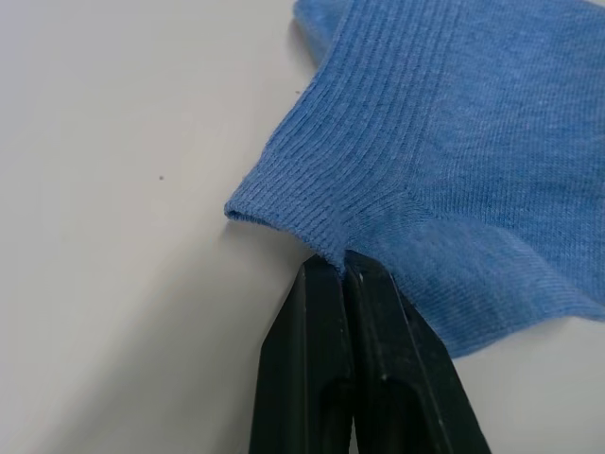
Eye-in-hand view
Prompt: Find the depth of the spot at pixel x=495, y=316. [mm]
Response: Approximately 80 millimeters.

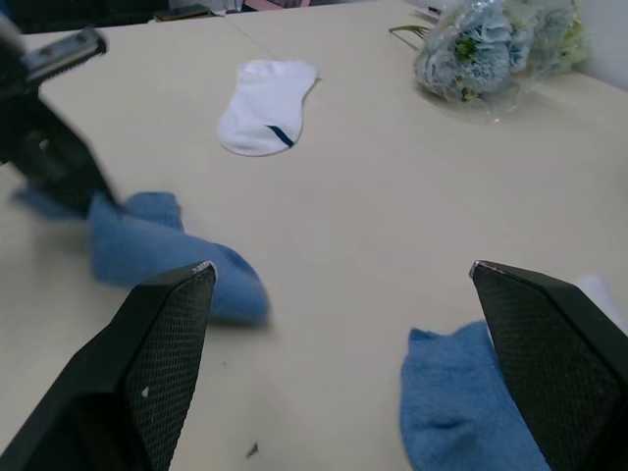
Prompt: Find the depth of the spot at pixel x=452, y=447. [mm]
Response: Approximately 173 millimeters.

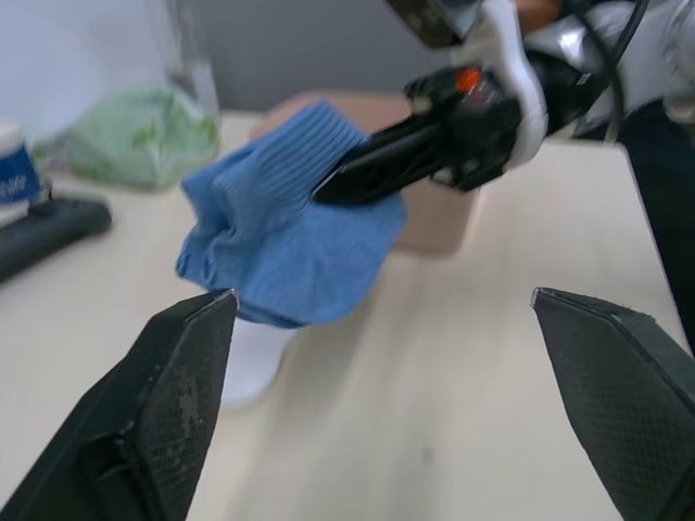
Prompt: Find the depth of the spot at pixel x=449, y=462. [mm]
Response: Approximately 247 millimeters.

